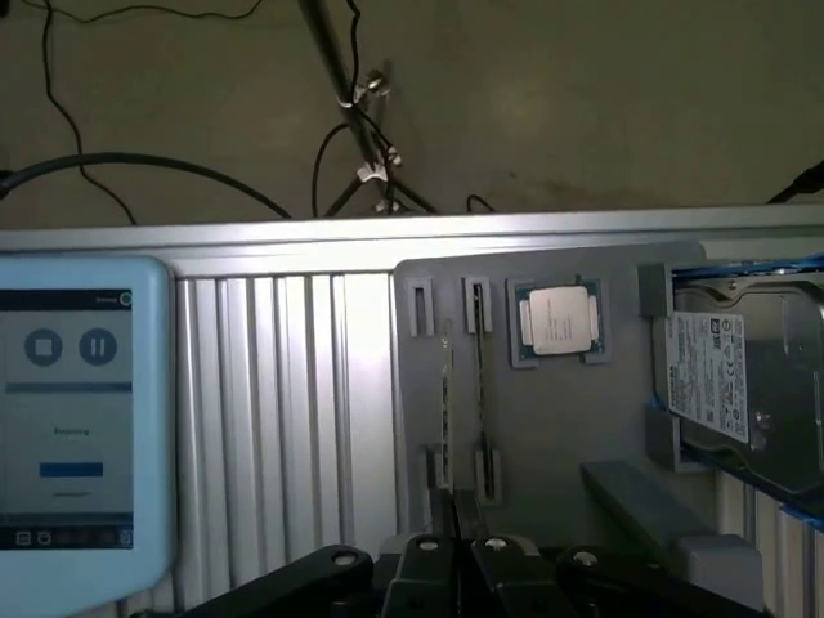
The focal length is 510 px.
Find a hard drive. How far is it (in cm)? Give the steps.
Location: (739, 348)
Edges: (739, 276), (739, 475)
Apparent span = 475 - 276 = 199 px
Physical span ≈ 10.3 cm
Depth = focal length × physical span / apparent span = 510 × 10.3 / 199 = 26.4 cm
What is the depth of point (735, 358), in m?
0.248
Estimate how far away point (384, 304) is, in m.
0.346
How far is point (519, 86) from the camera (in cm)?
119.3
